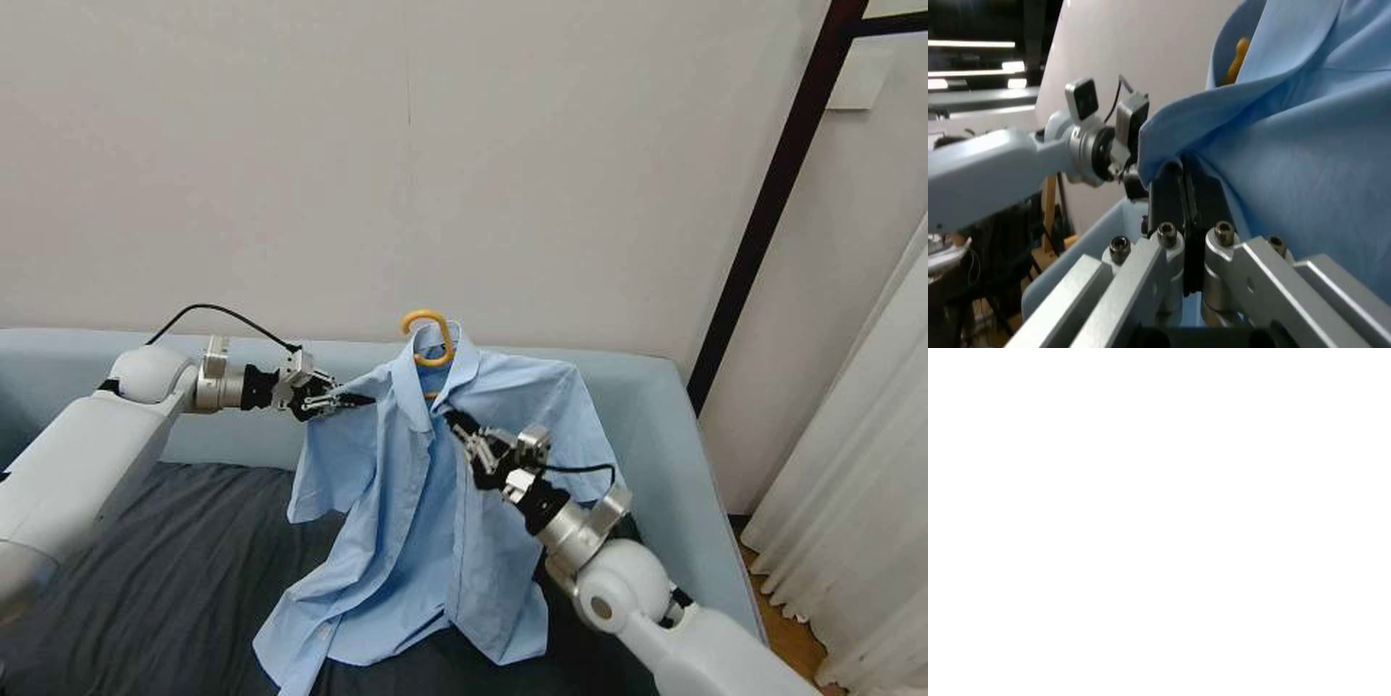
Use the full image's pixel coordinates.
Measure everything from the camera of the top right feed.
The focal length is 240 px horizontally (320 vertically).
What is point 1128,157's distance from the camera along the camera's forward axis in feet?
1.139

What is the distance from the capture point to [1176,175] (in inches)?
5.31

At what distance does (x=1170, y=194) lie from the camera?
0.122 m

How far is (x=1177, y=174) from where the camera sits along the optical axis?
0.136 m

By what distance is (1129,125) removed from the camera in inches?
13.14

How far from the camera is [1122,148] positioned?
1.154 feet

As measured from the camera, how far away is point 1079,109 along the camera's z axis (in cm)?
37.4
